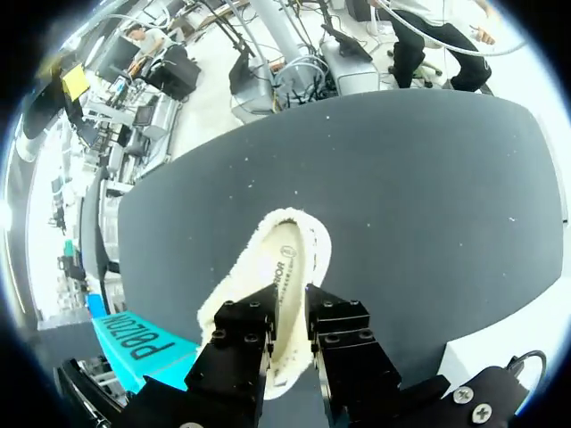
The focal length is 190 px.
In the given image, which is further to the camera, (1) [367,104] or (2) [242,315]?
(1) [367,104]

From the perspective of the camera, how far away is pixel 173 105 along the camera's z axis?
1.437 metres

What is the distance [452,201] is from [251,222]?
25.4 cm

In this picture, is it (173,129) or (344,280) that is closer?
(344,280)

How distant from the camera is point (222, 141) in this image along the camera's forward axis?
27.2cm

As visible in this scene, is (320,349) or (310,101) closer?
(320,349)

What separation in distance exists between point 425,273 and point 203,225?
30.7 centimetres

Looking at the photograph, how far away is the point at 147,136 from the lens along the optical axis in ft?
4.446

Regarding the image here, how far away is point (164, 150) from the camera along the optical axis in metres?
1.391

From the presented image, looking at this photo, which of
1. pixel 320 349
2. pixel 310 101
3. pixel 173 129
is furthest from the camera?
pixel 173 129

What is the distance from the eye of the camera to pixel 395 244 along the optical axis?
181 mm

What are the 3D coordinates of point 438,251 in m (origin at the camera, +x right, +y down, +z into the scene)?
(0.164, 0.035, 0.162)

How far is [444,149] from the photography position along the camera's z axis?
16.4cm

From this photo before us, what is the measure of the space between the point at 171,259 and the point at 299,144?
0.298 metres

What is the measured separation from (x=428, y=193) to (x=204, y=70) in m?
2.477

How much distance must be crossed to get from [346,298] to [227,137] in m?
0.284

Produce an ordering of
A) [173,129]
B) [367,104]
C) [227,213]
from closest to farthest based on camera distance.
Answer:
[367,104] → [227,213] → [173,129]

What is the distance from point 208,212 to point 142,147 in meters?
2.128

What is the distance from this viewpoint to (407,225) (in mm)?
178

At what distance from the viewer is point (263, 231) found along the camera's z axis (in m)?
0.181

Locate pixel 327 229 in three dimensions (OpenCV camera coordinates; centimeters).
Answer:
(4.0, 1.1, 20.8)

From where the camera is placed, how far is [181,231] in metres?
0.289

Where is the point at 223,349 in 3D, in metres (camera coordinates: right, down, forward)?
(-0.028, 0.052, 0.060)
